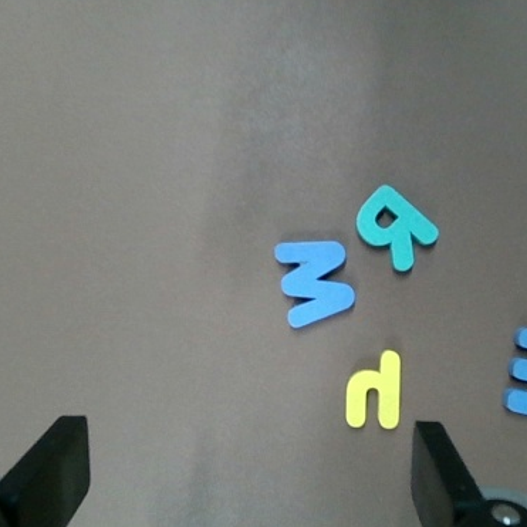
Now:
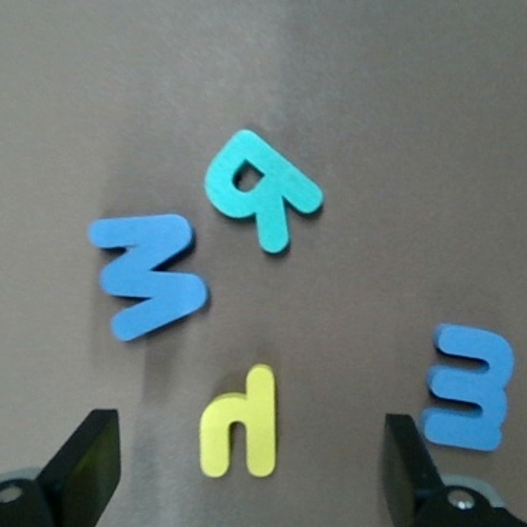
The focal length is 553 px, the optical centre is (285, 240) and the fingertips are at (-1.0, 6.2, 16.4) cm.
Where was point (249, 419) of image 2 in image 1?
[380, 387]
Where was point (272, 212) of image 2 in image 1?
[402, 243]
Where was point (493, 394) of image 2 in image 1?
out of view
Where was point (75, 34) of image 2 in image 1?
[265, 115]
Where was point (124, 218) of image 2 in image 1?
[299, 242]
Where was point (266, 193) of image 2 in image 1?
[398, 229]
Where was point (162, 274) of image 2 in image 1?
[323, 283]
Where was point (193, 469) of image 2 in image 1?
[340, 420]
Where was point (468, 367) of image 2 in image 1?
out of view
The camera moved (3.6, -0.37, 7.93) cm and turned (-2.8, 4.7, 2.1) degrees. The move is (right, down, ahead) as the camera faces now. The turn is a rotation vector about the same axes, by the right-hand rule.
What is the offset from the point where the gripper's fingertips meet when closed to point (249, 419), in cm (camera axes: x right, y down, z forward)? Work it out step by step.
Same point in image 1: (380, 387)
Lens distortion: small
Without the rotation = (380, 387) rotated by (2.8, -4.7, -2.1) degrees = (338, 354)
Shift in x = 338 - 249 = 89 px
Pixels from centre = 338 - 285 = 53 px
Depth = (focal length × move right - pixels from centre × move ahead) / shift = (553 × 3.6 - 53 × 7.93) / 89 = (1990.8 - 420.29) / 89 = 1570.51 / 89 = 17.6 cm
Right of the camera = (x - centre x) × depth / focal length = (249 - 285) × 17.6 / 553 = -1.1 cm
Down from the camera = (y - centre y) × depth / focal length = (419 - 240) × 17.6 / 553 = 5.7 cm
From the fingertips = (right, down, depth) - fingertips = (-1.1, 5.7, 17.6) - (-1.0, 6.2, 16.4) = (-0.1, -0.5, 1.2) cm
Between the fingers? maybe
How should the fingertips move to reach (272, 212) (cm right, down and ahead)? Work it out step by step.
Same point in image 1: (402, 243)
Lens distortion: small
Without the rotation = (402, 243) rotated by (2.8, -4.7, -2.1) degrees = (355, 213)
Shift in x = 355 - 272 = 83 px
Pixels from centre = 355 - 285 = 70 px
Depth = (focal length × move right - pixels from centre × move ahead) / shift = (553 × 3.6 - 70 × 7.93) / 83 = (1990.8 - 555.1) / 83 = 1435.7 / 83 = 17.3 cm
Right of the camera = (x - centre x) × depth / focal length = (272 - 285) × 17.3 / 553 = -0.4 cm
Down from the camera = (y - centre y) × depth / focal length = (212 - 240) × 17.3 / 553 = -0.9 cm
From the fingertips = (right, down, depth) - fingertips = (-0.4, -0.9, 17.3) - (-1.0, 6.2, 16.4) = (0.6, -7.1, 0.9) cm
Between the fingers? no
